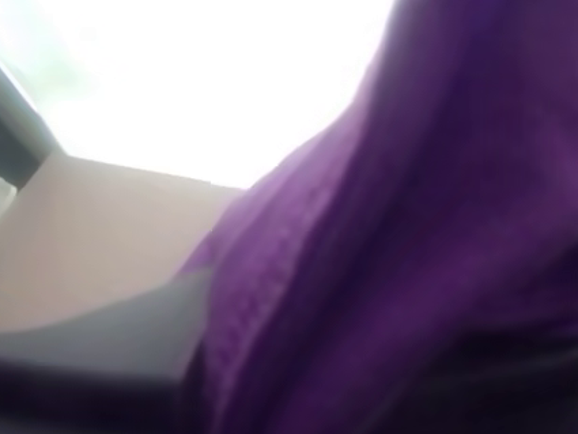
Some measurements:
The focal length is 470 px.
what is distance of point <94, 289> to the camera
Estimated at 62.6 centimeters.
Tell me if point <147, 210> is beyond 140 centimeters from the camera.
nope
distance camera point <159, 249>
About 62.4 centimeters.
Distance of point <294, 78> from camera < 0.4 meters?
nope
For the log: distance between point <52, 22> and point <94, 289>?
Just about 52.8 centimeters.
